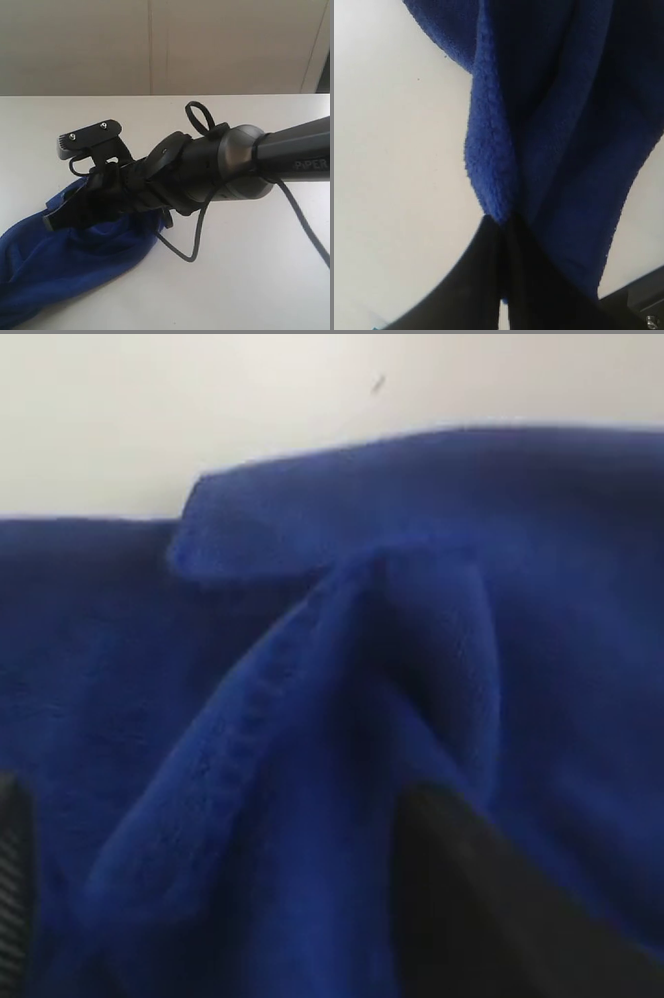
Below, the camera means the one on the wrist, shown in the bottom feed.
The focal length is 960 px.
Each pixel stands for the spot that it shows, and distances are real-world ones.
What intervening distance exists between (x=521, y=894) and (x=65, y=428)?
7.31 inches

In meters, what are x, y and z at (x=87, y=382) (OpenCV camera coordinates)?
(-0.064, -0.074, 0.243)

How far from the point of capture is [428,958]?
0.107m

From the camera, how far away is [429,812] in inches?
4.29

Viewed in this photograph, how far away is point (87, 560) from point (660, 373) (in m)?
0.137

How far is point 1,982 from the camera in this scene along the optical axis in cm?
10.6

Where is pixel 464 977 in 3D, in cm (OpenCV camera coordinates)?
(1.2, 2.9, 9.6)

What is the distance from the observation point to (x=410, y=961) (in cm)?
11.3

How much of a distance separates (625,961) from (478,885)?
0.015m

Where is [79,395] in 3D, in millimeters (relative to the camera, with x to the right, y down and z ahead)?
(-65, -70, 242)

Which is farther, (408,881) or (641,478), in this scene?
(641,478)

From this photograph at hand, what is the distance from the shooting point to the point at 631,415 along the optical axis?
226mm

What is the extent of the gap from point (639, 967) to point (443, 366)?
0.180 meters

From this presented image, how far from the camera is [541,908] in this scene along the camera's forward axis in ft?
0.302

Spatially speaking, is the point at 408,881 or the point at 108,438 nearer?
the point at 408,881

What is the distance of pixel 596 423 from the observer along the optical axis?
22.6cm

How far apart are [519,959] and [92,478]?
0.179 meters

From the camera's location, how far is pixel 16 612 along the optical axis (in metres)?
0.204

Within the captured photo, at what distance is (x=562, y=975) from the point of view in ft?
0.267

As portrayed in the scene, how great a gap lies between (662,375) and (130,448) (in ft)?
0.412
